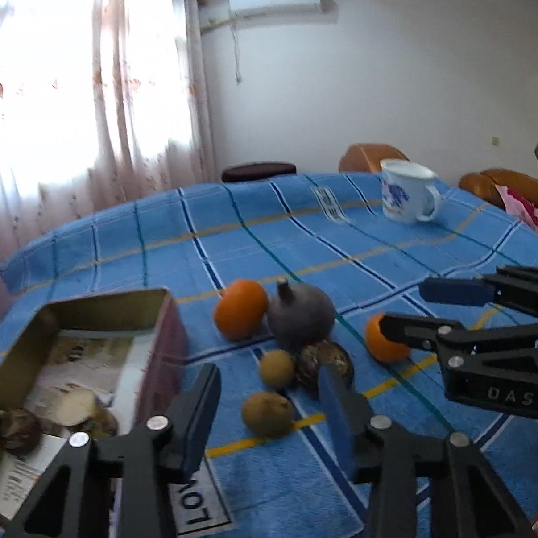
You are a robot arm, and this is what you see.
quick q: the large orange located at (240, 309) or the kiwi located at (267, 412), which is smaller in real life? the kiwi
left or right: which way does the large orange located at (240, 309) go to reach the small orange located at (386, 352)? right
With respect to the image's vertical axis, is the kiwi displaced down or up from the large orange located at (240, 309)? down
